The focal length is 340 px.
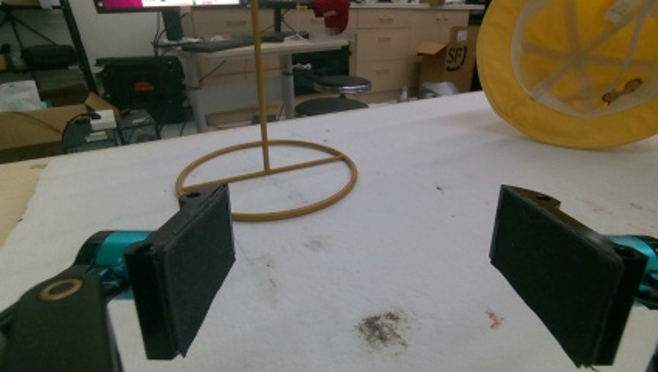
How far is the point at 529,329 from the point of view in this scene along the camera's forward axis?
161 mm

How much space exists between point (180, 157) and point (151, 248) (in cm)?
31.6

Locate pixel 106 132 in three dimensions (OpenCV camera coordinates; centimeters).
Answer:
(-87.2, -21.0, 130.8)

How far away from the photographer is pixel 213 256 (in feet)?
0.284

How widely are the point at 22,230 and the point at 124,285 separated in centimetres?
24.2

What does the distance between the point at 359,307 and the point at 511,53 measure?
352mm

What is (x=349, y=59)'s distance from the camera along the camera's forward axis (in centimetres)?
272.3

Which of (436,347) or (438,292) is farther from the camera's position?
(438,292)

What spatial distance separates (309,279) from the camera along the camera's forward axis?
0.192m

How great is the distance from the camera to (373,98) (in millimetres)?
2963

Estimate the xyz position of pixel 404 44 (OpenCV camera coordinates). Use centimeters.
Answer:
(64.0, -121.4, 286.6)

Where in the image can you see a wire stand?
[266,171]

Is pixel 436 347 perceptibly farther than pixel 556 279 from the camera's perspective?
Yes

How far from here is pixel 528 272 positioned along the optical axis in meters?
0.086

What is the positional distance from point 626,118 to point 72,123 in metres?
1.718

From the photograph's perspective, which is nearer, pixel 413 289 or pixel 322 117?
pixel 413 289

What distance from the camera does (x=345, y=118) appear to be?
47.8 centimetres

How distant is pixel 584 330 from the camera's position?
6.7 centimetres
